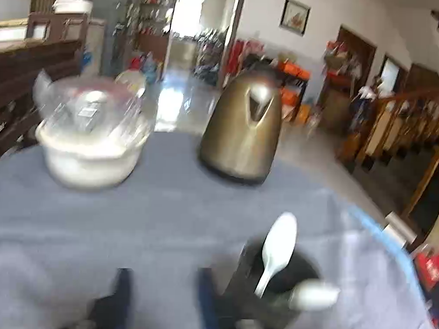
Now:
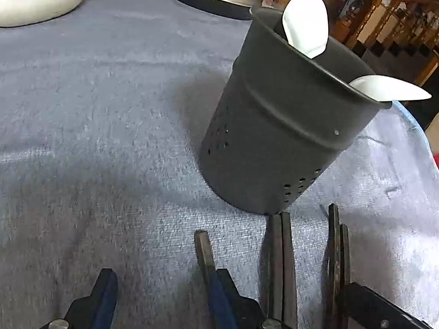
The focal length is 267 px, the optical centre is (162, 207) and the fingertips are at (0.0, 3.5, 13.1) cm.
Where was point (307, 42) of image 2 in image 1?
[277, 263]
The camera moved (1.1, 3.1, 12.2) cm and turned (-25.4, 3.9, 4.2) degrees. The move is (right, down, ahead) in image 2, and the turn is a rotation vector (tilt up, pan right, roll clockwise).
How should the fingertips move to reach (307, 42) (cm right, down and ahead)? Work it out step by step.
In image 1: (277, 263)
Lens distortion: too large to triangulate
Depth ~ 11.1 cm
Right of the camera ~ 8.1 cm
Down from the camera ~ -9.3 cm
From the fingertips = (right, down, depth) - fingertips = (8.1, -9.3, 11.1) - (0.0, 3.5, 13.1) = (8.1, -12.8, -2.0) cm
Would closing now pinch that exact spot? no
